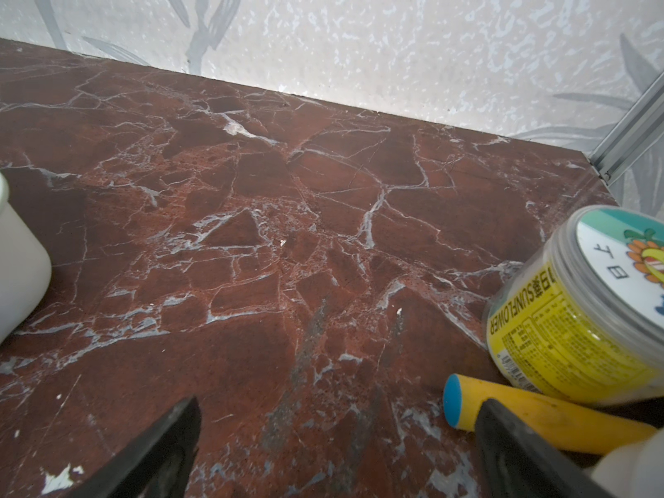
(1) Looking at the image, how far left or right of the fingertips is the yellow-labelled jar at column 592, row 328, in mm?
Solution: Right: 117 millimetres.
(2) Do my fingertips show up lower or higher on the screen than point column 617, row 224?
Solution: Lower.
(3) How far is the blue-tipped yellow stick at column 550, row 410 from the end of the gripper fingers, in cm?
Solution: Roughly 12.4 centimetres.
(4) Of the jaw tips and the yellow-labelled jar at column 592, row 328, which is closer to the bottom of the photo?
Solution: The jaw tips.
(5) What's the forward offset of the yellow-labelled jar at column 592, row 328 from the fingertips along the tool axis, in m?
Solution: Roughly 0.038 metres.
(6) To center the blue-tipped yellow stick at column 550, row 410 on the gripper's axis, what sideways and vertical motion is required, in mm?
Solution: Right: 111 millimetres, down: 46 millimetres.
